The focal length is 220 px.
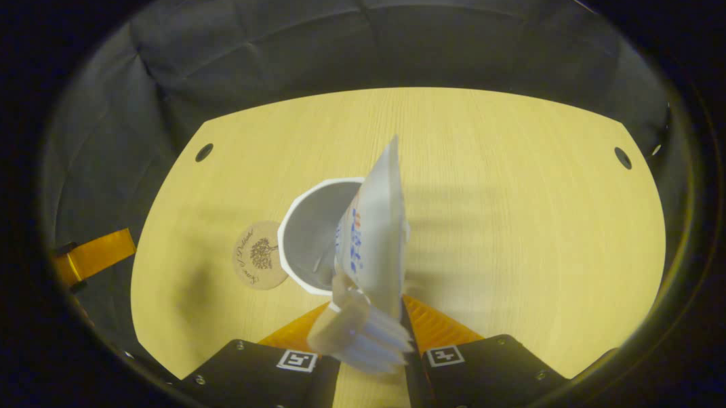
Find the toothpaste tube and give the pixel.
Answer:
(372,219)

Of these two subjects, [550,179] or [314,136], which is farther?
[314,136]

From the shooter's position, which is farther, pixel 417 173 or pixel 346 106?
pixel 346 106

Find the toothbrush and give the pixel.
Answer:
[359, 332]

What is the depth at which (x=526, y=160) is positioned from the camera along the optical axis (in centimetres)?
24.9

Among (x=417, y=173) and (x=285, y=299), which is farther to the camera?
(x=417, y=173)

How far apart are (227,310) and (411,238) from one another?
29.4 centimetres

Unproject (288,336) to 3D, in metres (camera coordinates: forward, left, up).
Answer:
(0.084, 0.037, -0.074)

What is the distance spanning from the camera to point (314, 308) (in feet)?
0.745

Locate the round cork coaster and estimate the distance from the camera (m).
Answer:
[259, 255], 0.279 m

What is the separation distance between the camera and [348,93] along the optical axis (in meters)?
0.433

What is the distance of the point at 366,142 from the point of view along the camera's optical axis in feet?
1.106

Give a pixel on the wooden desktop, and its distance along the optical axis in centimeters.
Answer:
(509,219), 21.9 centimeters

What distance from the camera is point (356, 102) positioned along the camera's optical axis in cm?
40.6

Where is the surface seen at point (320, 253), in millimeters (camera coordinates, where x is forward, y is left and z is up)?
(215, 44, -58)

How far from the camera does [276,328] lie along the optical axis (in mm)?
220

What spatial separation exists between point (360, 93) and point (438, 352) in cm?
49.9

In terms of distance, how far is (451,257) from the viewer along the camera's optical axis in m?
0.219

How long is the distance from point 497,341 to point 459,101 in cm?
42.3

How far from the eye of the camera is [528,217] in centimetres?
21.3

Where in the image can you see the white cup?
[311, 238]

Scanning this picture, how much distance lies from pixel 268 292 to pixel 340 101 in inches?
16.88
